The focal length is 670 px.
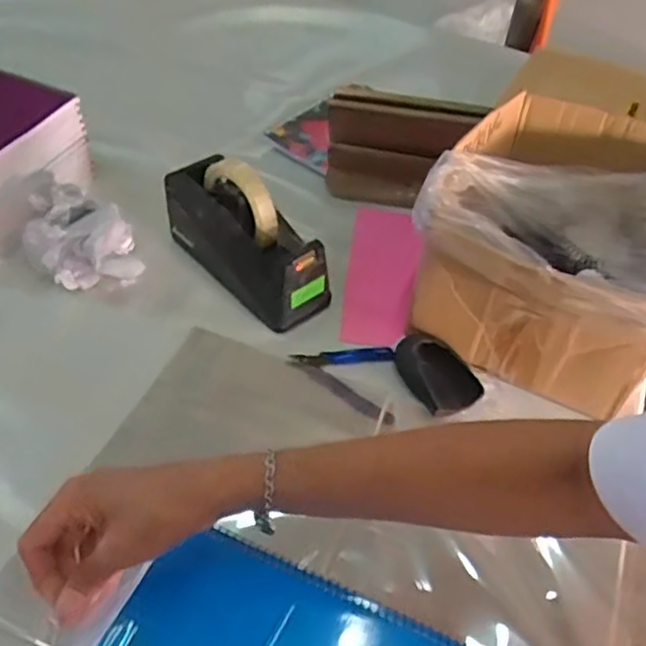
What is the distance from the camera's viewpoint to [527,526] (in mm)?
397

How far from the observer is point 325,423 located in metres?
0.61

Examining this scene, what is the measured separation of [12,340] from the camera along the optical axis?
689 mm

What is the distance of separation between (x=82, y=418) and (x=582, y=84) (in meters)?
0.91

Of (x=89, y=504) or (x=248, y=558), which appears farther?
(x=248, y=558)

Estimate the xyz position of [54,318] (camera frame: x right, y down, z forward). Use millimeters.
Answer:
(-276, -5, 708)

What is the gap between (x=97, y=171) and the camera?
0.85 metres

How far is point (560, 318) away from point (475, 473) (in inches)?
9.39

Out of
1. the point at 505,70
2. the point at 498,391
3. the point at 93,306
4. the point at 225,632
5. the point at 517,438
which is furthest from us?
the point at 505,70

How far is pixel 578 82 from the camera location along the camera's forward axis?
1.05 meters

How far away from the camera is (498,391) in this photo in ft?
2.14

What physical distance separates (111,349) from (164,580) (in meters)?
0.28

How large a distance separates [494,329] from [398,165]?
27.9 centimetres

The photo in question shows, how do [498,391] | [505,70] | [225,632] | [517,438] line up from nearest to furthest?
[517,438]
[225,632]
[498,391]
[505,70]

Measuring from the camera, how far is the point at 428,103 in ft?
2.40

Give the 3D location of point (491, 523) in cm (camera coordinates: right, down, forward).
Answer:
(10.1, 12.0, 40.1)

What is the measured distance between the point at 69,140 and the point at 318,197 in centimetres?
29.0

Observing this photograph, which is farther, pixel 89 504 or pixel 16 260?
pixel 16 260

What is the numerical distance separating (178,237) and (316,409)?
26.1 cm

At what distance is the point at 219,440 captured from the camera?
607mm

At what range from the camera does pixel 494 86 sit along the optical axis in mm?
1141

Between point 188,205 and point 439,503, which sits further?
point 188,205

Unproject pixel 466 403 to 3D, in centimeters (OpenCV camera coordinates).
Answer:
(13.5, 7.5, 62.6)
